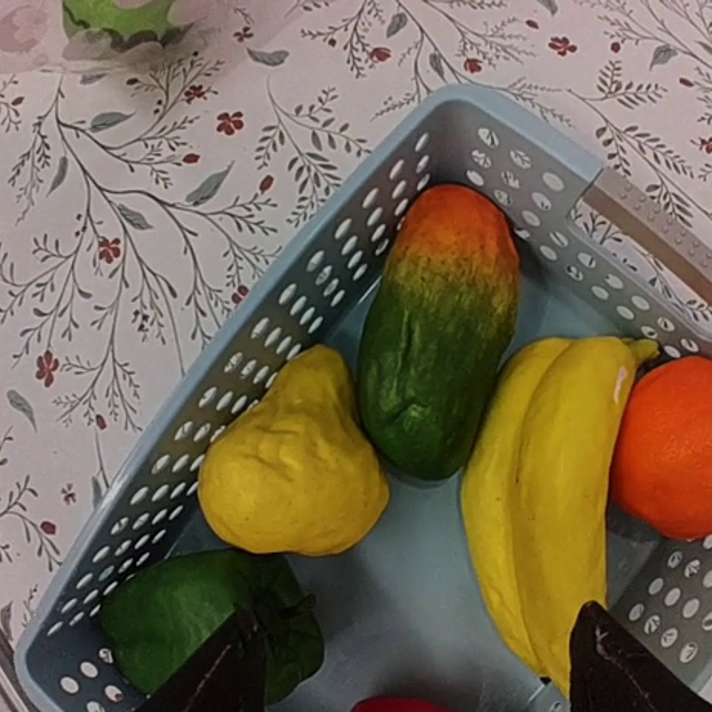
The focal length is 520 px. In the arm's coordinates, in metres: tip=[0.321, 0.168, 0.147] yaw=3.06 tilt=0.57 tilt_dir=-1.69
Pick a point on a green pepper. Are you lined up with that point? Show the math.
Green pepper: pixel (163, 613)
Spot straight below the gripper: (407, 519)
Offset right in the image ≈ -0.092 m
Offset up in the image ≈ -0.027 m
Image right, in the arm's axes = (cos(yaw), sin(yaw)) = (cos(3.06), sin(3.06)) = (-0.997, 0.082)
Image up, in the arm's axes = (-sin(yaw), cos(yaw)) = (-0.082, -0.997)
Move = offset right · image right + offset up · image up = -0.092 · (-0.997, 0.082) + (-0.027) · (-0.082, -0.997) = (0.094, 0.019) m
Goal = tip + move = (0.321, 0.168) + (0.094, 0.019) = (0.415, 0.187) m
Length of the move = √(0.094² + 0.019²) = 0.096 m
Lined up (within 0.02 m)? 0.096 ≥ 0.02, so no
